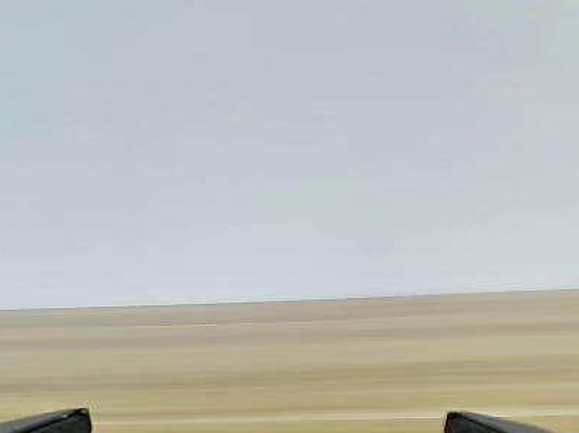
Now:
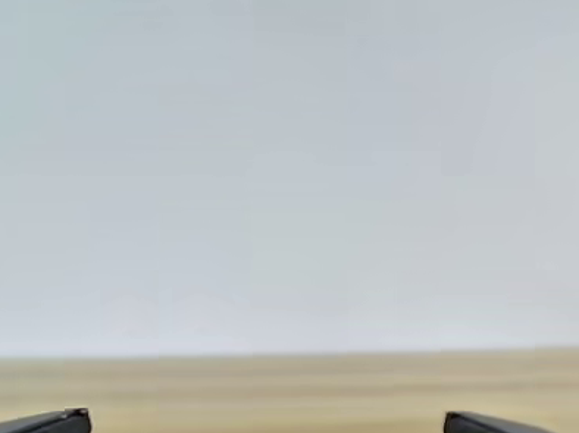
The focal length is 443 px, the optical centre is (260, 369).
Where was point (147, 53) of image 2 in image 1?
out of view
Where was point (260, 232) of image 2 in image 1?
[320, 171]
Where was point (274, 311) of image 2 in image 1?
[333, 258]
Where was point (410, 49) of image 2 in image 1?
out of view
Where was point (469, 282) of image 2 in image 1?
[553, 219]
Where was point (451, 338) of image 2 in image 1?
[529, 283]
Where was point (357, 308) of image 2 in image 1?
[424, 252]
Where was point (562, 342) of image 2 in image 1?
out of view
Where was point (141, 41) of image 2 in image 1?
out of view
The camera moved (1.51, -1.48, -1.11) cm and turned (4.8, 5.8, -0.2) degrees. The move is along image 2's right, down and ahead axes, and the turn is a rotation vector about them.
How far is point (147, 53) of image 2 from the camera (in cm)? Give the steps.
Match in image 1: out of view, so can't triangulate
Depth ≈ 43.9 cm
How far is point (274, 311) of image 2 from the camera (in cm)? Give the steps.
Match in image 1: (333, 258)
Lens distortion: small
With the camera's turn undone = (333, 258) rotated by (-4.8, -5.8, 0.2) degrees = (287, 298)
Parallax in x = 287 − 274 = 13 px
Pixels from centre = 287 − 260 = 27 px
Depth = (focal length × move right − pixels from centre × move ahead) ÷ parallax = (443 × 1.51 − 27 × (-1.11)) ÷ 13 = (668.93 − (-29.97)) ÷ 13 = 698.9 ÷ 13 = 53.8 cm
